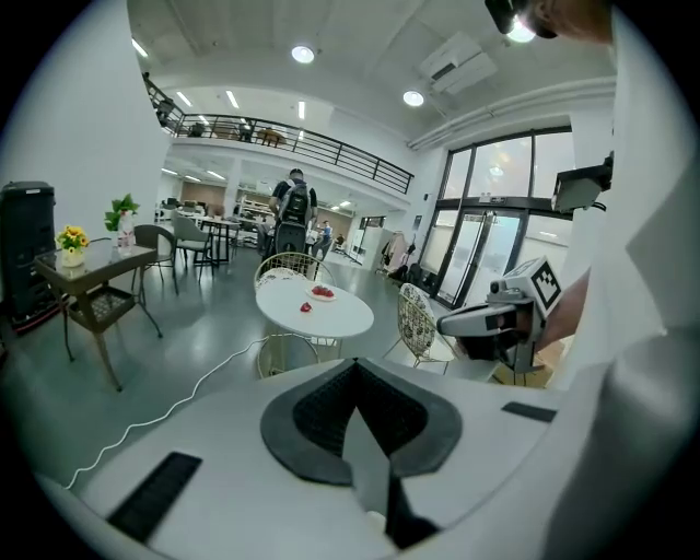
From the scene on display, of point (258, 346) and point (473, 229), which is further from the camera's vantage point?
point (473, 229)

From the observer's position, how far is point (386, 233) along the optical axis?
17.081 feet

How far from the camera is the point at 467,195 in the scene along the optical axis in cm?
344.9

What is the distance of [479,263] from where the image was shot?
311.1 cm

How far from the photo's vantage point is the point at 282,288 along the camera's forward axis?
28.30 inches

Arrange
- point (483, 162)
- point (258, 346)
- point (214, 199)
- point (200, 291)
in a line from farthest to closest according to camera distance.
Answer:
point (214, 199), point (483, 162), point (200, 291), point (258, 346)

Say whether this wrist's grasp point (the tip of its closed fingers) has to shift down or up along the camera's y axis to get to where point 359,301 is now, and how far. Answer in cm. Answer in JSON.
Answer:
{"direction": "down", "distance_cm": 6.3}

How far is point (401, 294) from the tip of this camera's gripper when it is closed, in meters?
0.89

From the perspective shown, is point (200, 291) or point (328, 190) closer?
point (200, 291)

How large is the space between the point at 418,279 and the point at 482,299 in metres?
1.84

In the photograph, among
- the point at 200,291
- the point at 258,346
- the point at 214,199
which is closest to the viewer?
the point at 258,346

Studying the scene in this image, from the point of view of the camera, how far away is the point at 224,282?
1945 mm

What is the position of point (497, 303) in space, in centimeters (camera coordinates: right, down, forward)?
(22.7, 3.9, 21.1)

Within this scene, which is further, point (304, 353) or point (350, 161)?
point (350, 161)

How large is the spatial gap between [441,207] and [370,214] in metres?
2.68

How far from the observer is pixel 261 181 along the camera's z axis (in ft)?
12.88

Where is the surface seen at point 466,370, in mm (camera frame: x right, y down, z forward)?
(1298, 1047, 1531)

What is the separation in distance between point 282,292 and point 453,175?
5426mm

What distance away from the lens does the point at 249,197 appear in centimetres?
410.9

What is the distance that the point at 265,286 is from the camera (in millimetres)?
684

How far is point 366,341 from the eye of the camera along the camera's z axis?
170.2cm

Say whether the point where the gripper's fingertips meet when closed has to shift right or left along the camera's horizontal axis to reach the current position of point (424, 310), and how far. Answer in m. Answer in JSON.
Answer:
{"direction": "right", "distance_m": 0.337}

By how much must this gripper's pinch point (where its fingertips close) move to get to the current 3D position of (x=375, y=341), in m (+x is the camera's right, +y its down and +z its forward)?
(0.245, 0.643, 1.639)

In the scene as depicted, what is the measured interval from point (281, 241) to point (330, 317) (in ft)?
4.56

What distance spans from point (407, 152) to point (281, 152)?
12.990 ft

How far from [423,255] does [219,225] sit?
4.90 metres

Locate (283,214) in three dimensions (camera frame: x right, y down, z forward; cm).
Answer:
(-74.5, -69.2, 165.0)
